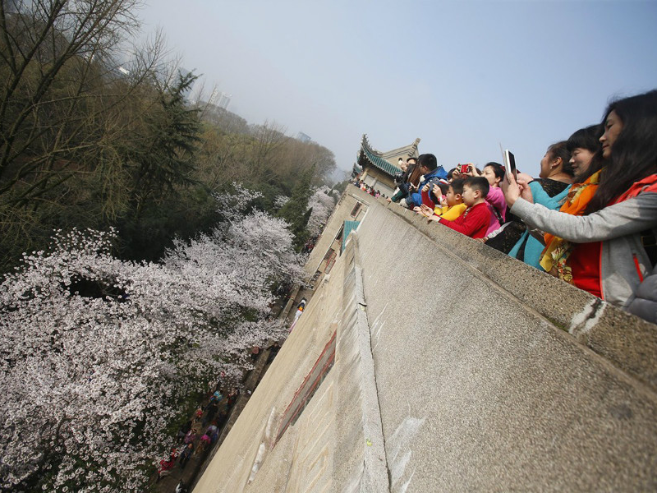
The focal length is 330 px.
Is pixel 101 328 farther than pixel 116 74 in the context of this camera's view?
No

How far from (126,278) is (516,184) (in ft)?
40.3

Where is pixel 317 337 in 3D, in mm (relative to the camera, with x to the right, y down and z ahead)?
(-169, 1293, 4739)

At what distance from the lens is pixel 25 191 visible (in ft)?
29.4

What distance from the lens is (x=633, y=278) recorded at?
1575 mm

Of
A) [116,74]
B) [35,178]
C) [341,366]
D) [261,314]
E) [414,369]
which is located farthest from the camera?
[261,314]

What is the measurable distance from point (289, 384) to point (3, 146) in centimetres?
1091

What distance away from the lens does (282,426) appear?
3.96 m

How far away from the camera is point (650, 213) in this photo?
156cm

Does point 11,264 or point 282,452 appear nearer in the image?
point 282,452

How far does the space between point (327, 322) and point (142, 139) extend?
1341cm

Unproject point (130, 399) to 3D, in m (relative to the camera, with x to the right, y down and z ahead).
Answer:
(-5.39, 4.15, 8.78)

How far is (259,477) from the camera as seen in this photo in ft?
11.4

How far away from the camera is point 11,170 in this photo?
12.3 m

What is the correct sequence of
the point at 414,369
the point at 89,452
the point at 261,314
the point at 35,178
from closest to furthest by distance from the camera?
the point at 414,369 < the point at 89,452 < the point at 35,178 < the point at 261,314

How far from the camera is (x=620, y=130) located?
1.91m

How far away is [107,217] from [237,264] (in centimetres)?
742

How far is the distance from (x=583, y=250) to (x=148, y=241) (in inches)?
623

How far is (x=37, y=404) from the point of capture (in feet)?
24.1

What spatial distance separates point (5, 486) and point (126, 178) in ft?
32.0

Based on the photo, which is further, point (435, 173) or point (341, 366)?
point (435, 173)

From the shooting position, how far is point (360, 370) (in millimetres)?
2444

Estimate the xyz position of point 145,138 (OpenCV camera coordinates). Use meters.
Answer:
(-7.82, -4.60, 13.84)
